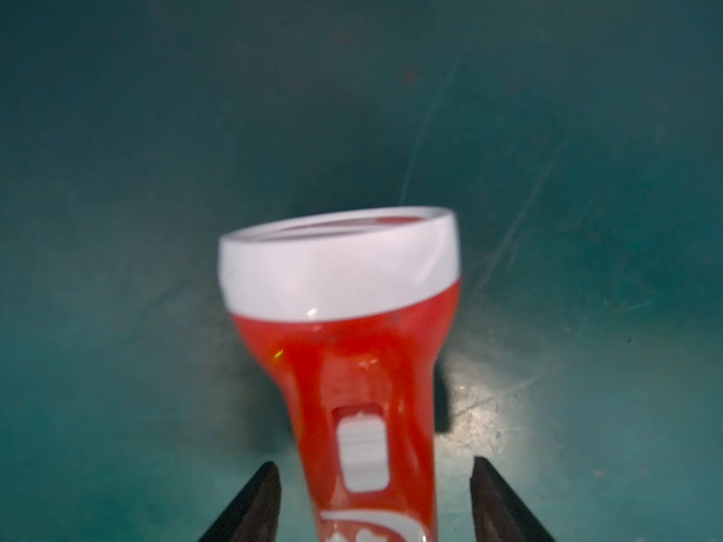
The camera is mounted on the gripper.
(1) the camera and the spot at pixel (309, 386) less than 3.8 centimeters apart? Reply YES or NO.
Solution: NO
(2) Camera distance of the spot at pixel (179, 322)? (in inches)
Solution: ~3.7 inches
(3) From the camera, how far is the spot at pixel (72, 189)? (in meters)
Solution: ~0.087 meters
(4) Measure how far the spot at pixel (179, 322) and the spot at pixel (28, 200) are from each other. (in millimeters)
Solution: ~49 millimeters
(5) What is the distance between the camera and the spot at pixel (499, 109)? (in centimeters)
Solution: ~8.3 centimeters
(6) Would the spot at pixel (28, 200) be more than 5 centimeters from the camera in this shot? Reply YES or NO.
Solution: YES
